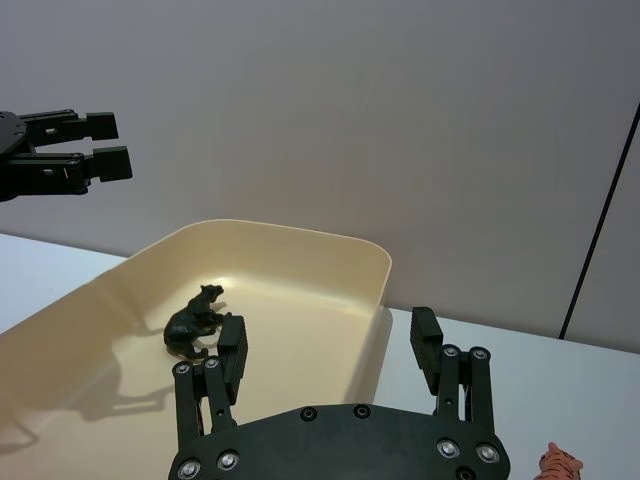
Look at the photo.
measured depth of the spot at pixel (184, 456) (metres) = 0.105
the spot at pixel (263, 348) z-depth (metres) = 0.392
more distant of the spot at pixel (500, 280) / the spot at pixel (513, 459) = spot at pixel (500, 280)
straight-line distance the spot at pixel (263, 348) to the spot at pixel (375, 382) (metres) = 0.115
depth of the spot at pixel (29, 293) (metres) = 0.467
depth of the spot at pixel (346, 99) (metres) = 0.381
